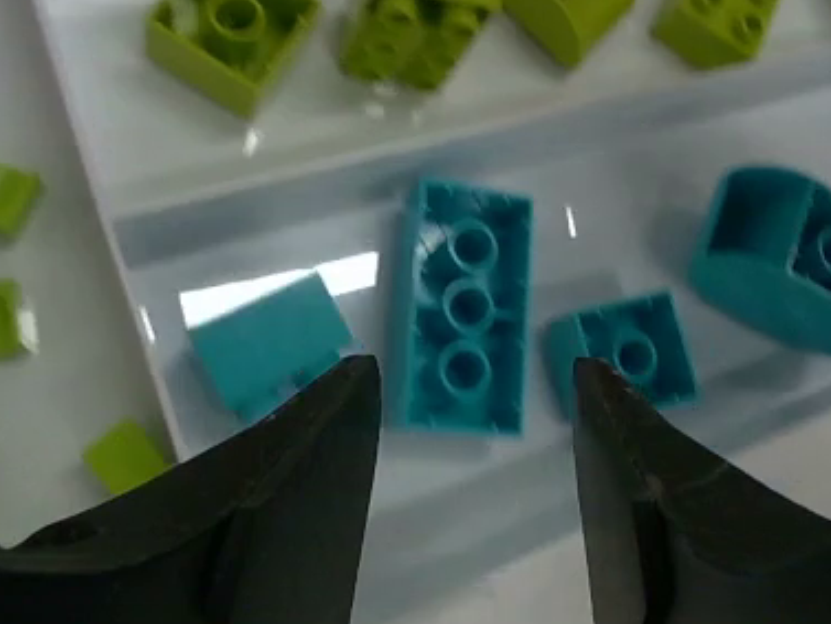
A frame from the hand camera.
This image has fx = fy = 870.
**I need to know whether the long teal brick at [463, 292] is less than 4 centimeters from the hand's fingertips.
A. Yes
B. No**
B.

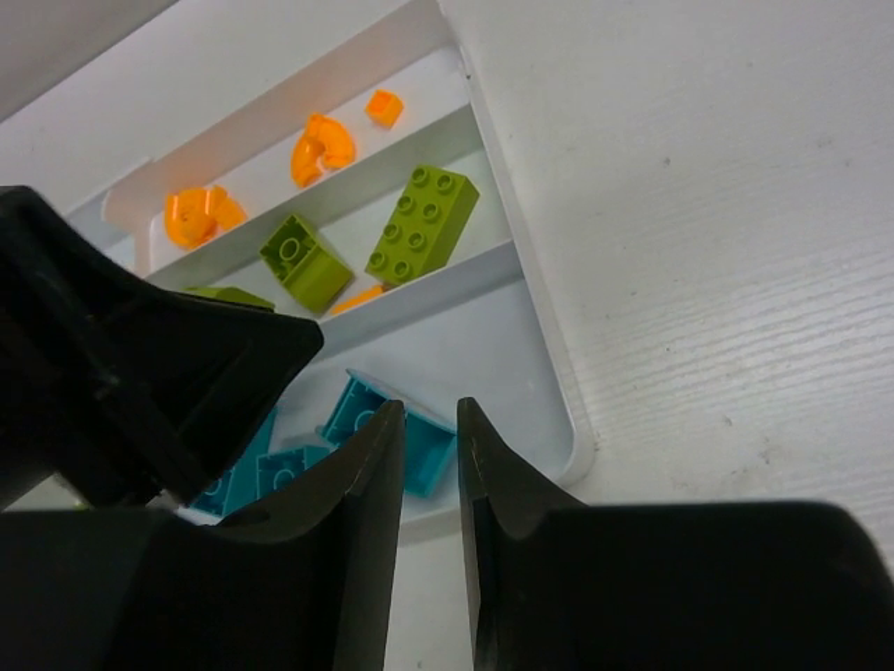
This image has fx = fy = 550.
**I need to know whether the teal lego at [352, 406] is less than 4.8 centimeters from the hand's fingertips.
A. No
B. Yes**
A.

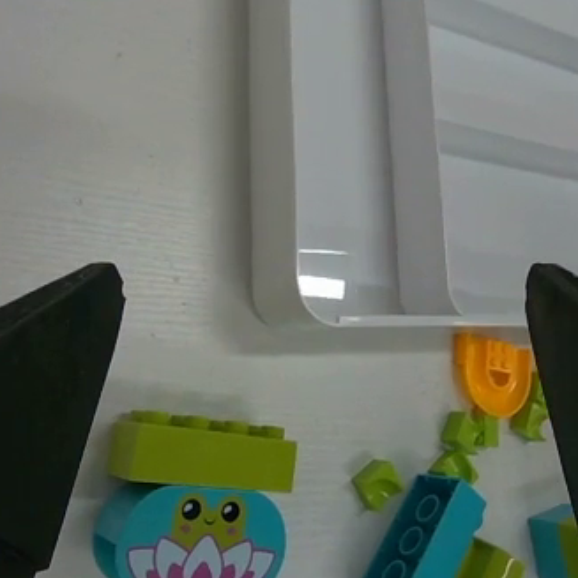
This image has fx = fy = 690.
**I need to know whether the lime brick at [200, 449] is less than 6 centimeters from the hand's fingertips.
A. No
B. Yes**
A.

